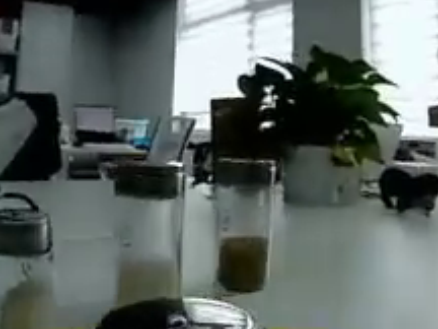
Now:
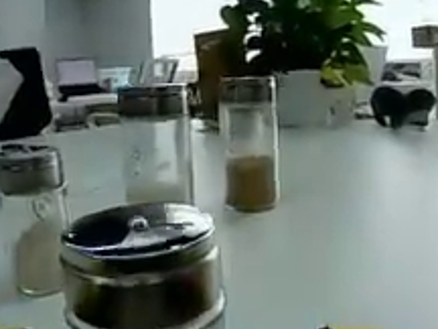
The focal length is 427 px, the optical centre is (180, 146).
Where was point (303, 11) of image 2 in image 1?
[319, 86]
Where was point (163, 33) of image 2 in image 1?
[183, 91]
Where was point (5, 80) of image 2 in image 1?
[19, 122]
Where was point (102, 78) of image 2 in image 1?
[118, 128]
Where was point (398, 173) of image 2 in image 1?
[399, 257]
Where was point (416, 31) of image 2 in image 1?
[433, 110]
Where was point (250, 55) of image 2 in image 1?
[263, 126]
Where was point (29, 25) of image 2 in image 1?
[53, 66]
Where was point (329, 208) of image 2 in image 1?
[321, 292]
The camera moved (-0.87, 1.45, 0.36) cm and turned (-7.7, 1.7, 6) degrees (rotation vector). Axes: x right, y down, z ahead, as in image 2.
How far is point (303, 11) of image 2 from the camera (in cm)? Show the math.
Same point in image 1: (319, 86)
Lens distortion: too large to triangulate
Estimated depth: about 91.5 cm
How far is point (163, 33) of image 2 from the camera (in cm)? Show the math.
Same point in image 1: (183, 91)
Lens distortion: small
With the camera's turn undone = (183, 91) rotated by (7.7, -1.7, -6) degrees = (161, 32)
Disparity in x = 161 - 163 = -2 px, too small to triangulate
Estimated depth: about 424.1 cm
